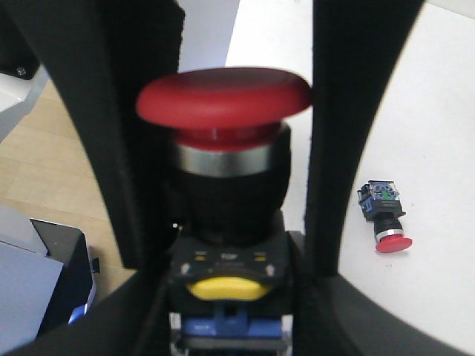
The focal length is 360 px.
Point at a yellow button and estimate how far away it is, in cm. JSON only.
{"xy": [218, 288], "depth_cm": 8.2}
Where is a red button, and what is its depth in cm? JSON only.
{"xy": [396, 242], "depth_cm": 38.3}
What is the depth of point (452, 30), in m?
0.60
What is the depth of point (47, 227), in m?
0.92
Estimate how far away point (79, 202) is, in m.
1.13
